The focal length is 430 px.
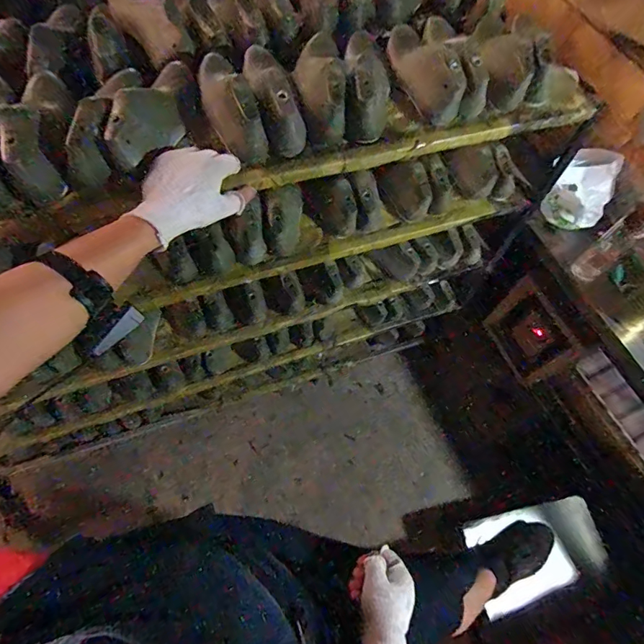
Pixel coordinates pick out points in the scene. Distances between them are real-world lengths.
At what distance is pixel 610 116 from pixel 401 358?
889 millimetres

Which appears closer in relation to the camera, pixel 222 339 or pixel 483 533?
pixel 222 339

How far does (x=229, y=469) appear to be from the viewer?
4.739 feet

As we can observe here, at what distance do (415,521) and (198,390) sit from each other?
788 mm

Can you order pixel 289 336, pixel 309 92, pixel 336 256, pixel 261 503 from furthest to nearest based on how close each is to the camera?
pixel 261 503, pixel 289 336, pixel 336 256, pixel 309 92

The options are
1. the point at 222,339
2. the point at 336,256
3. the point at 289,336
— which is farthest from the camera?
the point at 289,336

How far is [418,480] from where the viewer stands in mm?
1454

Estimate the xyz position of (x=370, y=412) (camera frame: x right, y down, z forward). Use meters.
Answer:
(0.174, 0.324, 1.530)

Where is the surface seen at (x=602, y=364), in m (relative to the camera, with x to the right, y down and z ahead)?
(0.929, 0.140, 1.413)

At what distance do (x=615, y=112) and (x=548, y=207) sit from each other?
235 mm

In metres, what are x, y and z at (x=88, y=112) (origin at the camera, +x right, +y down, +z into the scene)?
(-0.293, -0.263, 0.536)

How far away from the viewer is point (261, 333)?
1014mm

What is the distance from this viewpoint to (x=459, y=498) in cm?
143.2

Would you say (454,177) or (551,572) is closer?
(454,177)

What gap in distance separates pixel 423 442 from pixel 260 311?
859 millimetres

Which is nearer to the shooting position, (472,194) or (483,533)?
(472,194)

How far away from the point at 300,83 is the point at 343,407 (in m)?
1.120

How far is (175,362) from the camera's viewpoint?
3.343 feet

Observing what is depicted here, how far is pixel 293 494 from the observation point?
1443mm

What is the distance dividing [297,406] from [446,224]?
87.6 cm

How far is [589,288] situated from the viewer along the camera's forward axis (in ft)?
3.552

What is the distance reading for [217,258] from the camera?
2.513 ft

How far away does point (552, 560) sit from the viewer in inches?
46.67
